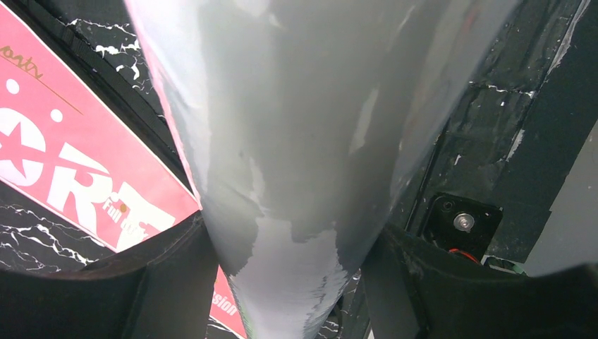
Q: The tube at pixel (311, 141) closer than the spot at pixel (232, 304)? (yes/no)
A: Yes
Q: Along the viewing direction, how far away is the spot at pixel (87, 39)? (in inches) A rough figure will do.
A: 13 in
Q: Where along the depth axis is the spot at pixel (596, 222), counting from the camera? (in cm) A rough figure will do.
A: 30 cm
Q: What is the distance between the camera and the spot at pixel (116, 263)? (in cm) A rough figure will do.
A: 8 cm
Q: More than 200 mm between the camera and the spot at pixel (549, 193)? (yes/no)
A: Yes
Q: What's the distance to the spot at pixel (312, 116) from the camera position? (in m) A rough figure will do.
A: 0.05 m
